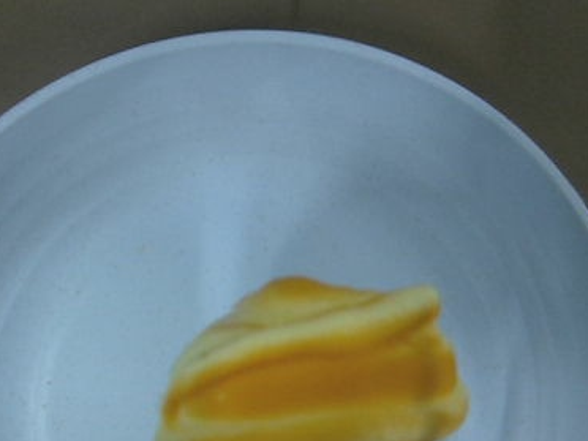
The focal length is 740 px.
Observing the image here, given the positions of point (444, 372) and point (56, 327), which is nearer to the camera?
point (444, 372)

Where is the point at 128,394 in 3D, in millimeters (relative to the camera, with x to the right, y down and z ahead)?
(-44, 47, 193)

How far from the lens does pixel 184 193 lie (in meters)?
0.195

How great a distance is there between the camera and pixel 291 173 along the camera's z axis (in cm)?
19.8

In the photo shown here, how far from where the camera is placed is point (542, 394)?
206 millimetres

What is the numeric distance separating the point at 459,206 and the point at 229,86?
0.068 meters

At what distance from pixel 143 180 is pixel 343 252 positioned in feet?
0.189

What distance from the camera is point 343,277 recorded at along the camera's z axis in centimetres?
20.4

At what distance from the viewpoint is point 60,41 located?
195 millimetres

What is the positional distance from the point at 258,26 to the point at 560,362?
123 millimetres

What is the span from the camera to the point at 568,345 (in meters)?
0.200

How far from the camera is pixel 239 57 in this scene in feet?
0.581

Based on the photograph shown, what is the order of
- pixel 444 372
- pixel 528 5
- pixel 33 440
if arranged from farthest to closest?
pixel 528 5, pixel 33 440, pixel 444 372

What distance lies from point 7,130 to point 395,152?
3.78 inches

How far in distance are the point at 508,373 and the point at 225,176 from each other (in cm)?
9.7

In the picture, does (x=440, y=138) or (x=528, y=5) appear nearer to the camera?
(x=440, y=138)

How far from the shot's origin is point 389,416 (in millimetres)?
116

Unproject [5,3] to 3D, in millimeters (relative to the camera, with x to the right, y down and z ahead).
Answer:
(-76, -57, 193)

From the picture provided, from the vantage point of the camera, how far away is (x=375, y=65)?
179 mm

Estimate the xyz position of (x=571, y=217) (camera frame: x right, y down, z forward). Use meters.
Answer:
(0.069, -0.001, 0.188)

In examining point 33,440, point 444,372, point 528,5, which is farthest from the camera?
point 528,5

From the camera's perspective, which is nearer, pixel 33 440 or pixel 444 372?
pixel 444 372

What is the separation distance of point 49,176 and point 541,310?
0.134 meters
